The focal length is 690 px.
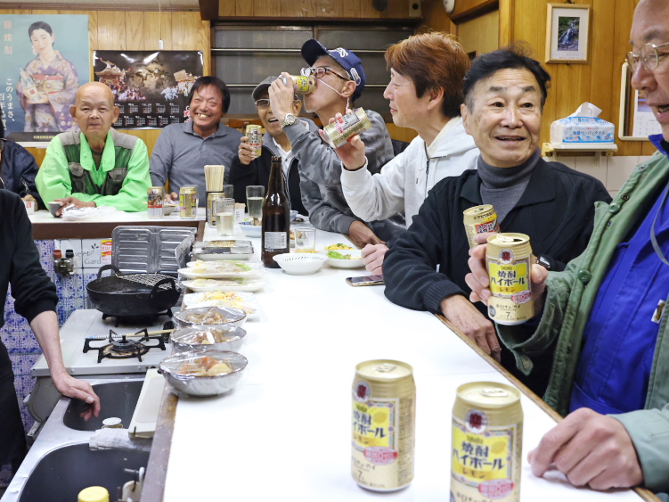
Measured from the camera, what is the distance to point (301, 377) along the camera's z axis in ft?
4.70

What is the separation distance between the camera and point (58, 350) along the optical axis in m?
2.33

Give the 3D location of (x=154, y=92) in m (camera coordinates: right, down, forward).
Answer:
(-1.69, -1.49, 6.32)

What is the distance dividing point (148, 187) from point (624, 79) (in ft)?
11.2

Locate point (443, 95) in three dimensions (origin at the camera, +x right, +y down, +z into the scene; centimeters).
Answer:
(42, -60, 260)

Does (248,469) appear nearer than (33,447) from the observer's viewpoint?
Yes

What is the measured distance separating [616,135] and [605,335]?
3.89 meters

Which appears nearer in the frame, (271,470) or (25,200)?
(271,470)

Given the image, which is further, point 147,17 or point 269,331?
point 147,17

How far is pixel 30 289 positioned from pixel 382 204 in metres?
1.42

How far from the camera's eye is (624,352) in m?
1.34

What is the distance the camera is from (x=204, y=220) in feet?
13.7

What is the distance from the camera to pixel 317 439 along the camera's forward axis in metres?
1.15

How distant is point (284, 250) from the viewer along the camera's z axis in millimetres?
2595

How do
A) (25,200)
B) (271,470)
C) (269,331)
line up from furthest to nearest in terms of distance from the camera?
(25,200) → (269,331) → (271,470)

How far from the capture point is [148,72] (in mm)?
6271

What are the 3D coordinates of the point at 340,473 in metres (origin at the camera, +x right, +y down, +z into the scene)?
(0.01, 0.33, 1.04)

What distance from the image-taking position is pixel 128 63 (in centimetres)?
625

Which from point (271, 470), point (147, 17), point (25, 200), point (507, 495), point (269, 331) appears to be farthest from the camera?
point (147, 17)

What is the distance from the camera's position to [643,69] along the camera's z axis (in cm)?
129

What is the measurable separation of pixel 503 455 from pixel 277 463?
0.37 metres

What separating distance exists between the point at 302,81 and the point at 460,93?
2.16ft

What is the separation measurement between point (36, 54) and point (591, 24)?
473cm
